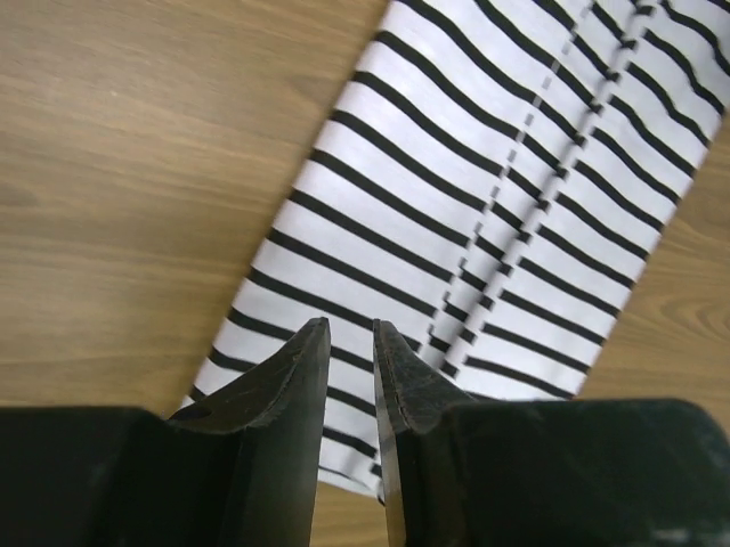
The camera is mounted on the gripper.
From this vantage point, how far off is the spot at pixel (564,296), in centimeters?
Roughly 24.6 centimeters.
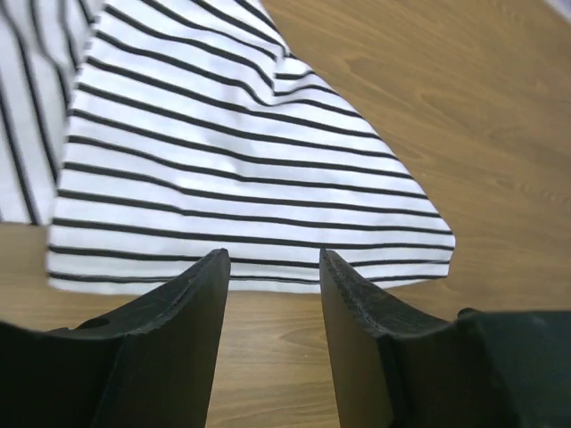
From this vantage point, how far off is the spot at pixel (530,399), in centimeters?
Roughly 2.9 centimeters.
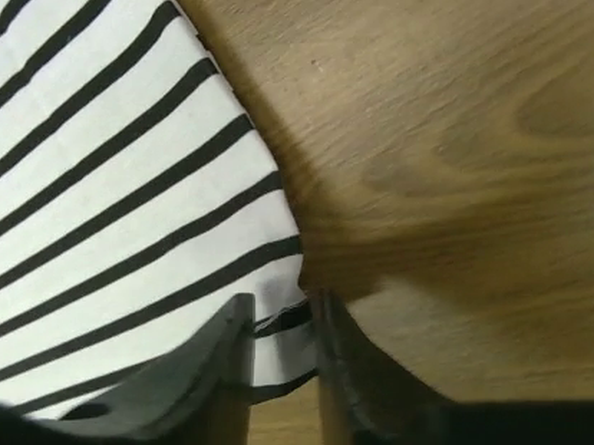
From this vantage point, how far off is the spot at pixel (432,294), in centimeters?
Roughly 15.4 centimeters.
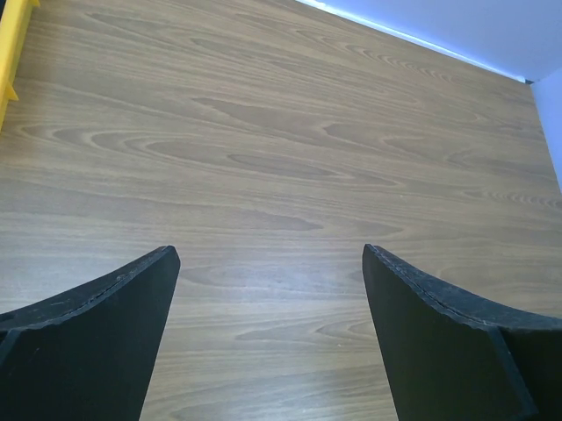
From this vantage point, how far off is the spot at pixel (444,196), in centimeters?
Roughly 55.8 centimeters.
